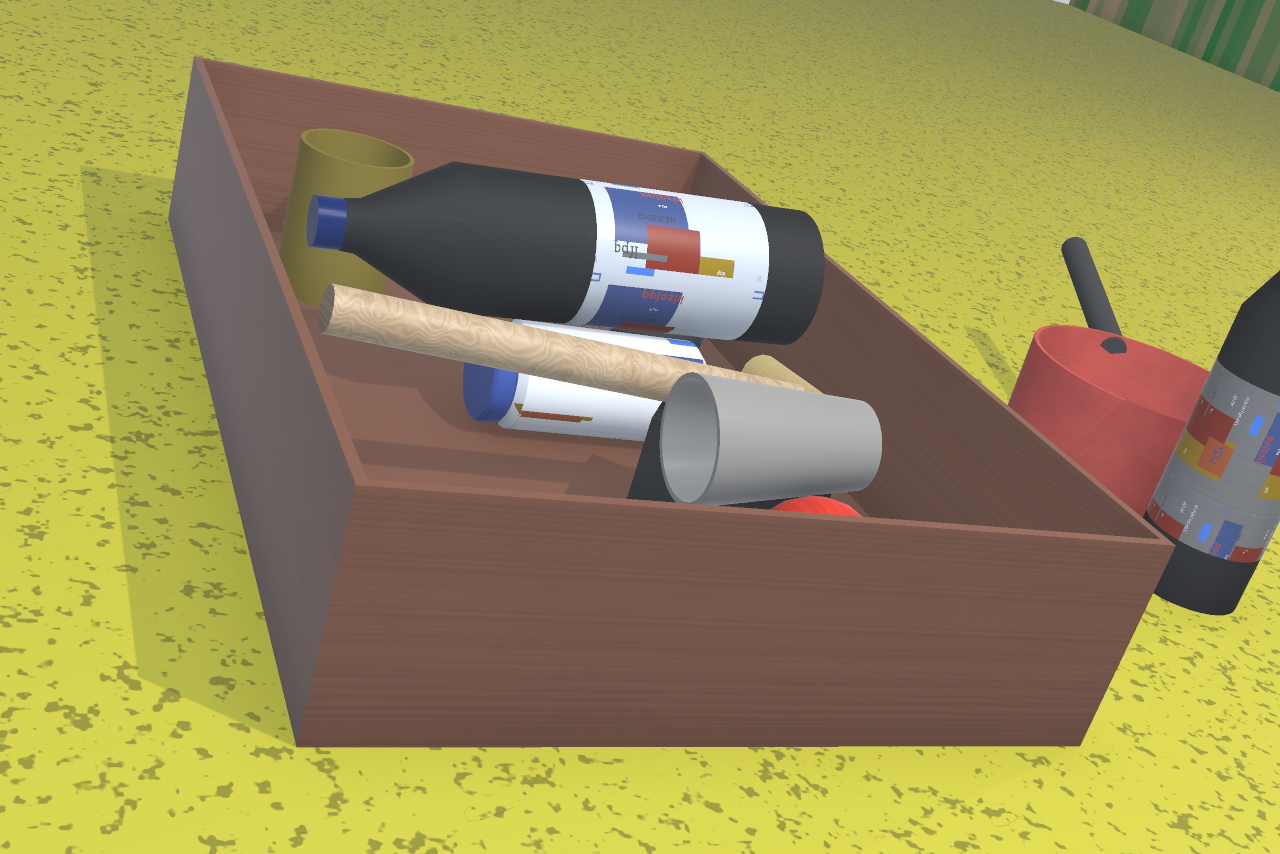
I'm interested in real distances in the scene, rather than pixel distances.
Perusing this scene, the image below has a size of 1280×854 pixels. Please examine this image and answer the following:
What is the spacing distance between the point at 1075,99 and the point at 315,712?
2967 millimetres

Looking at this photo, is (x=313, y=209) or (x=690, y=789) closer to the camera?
(x=690, y=789)

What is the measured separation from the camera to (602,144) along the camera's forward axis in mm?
1173

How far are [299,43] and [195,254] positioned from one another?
0.821m

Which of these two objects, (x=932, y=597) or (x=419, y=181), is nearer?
(x=932, y=597)

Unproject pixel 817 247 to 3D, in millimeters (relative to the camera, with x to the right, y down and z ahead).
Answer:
(111, -112, 943)

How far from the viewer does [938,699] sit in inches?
28.14

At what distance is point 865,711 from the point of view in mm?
701

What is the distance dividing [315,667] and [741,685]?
0.191 meters

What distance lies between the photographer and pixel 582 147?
1169mm

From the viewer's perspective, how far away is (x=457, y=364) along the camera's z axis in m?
0.985

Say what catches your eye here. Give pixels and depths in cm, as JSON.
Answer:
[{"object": "cup", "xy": [763, 442], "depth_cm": 73.5}, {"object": "hammer", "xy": [522, 346], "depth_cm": 77.4}]

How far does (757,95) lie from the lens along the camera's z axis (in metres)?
2.212

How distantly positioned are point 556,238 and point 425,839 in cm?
39.8

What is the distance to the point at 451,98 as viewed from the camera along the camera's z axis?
1.665 m

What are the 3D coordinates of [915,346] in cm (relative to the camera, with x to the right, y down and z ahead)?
(16.8, -4.9, 91.9)

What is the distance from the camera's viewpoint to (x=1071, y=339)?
1.142 metres

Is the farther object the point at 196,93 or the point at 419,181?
the point at 196,93
